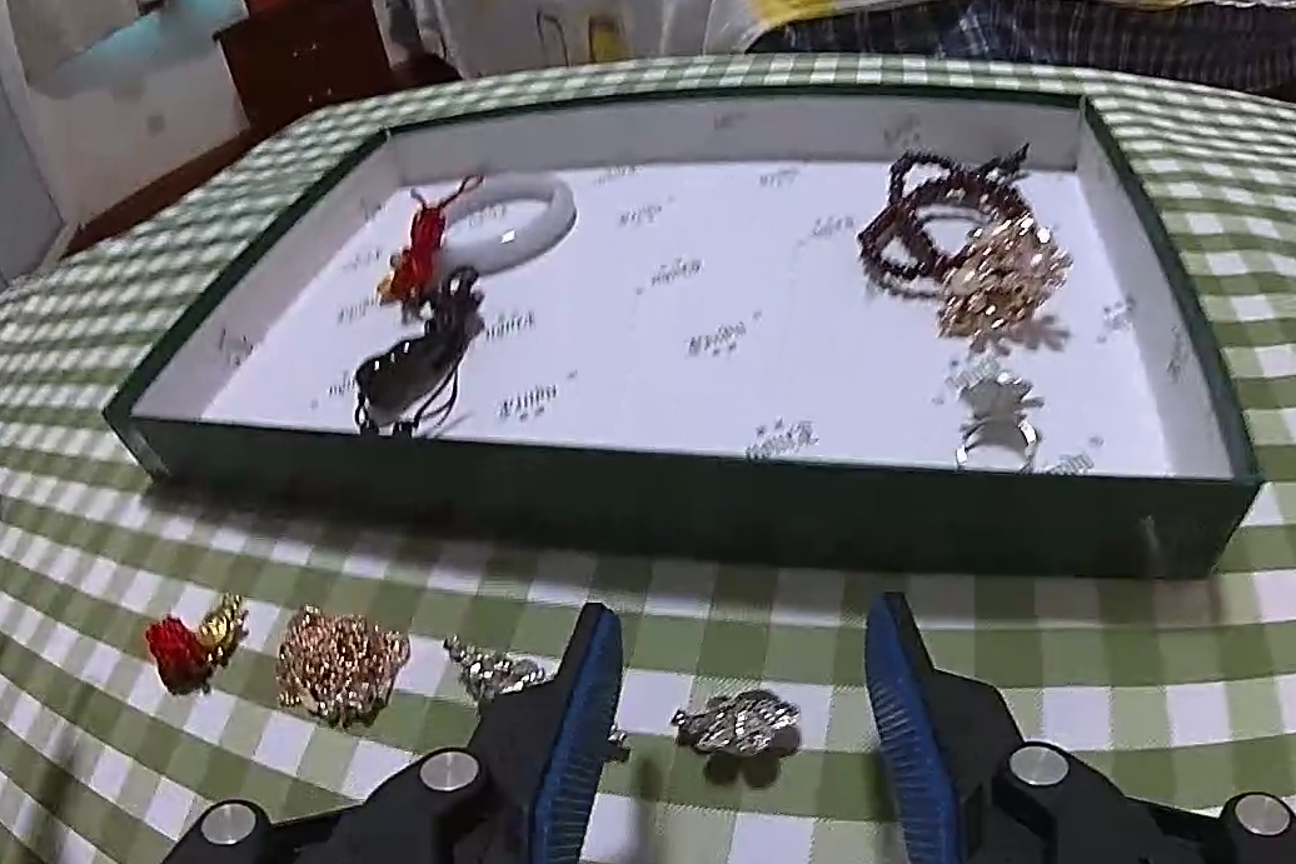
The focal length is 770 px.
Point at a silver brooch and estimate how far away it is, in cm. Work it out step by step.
Pixel: (737, 727)
Opposite edges: (673, 723), (797, 723)
Size in pixels = 797 - 673 = 124 px
Physical size ~ 2.5 cm
Distance from the camera = focal length * physical size / size in pixels = 770 * 2.5 / 124 = 15.5 cm
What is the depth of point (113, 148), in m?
1.717
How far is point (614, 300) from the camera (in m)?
0.253
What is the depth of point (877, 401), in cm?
20.5
